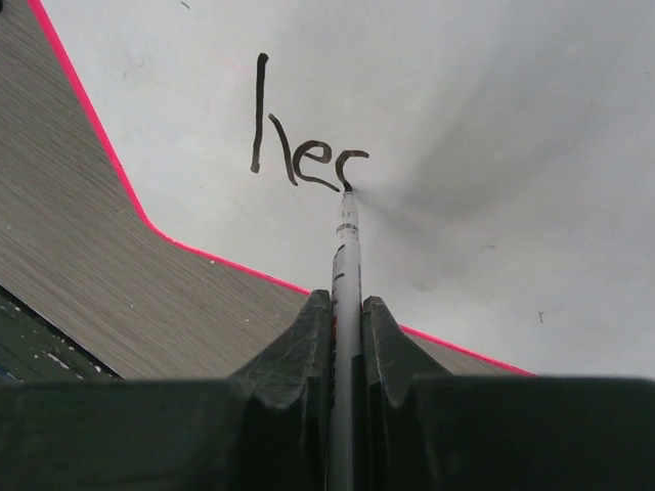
depth of the surface at x=501, y=127
Options: 9.5 inches | 5.2 inches | 17.6 inches

5.2 inches

Now find how far the surface at x=117, y=282 is from the surface at x=263, y=102.
Options: 9.5 inches | 4.7 inches

9.5 inches

How far from the camera would you say the surface at x=263, y=102 is?
Options: 12.0 inches | 6.5 inches | 22.3 inches

6.5 inches

Which object lies further away from the lens, the surface at x=117, y=282 or the surface at x=547, y=446?
Options: the surface at x=547, y=446 | the surface at x=117, y=282

the surface at x=117, y=282

How far does the surface at x=363, y=387 lie from the point of view of this shot?
Options: 2.0 inches | 1.0 inches | 7.8 inches | 3.9 inches

3.9 inches

Could you work out the distance between the surface at x=547, y=446 and the surface at x=363, y=387?
Options: 2.8 inches | 1.6 inches

2.8 inches

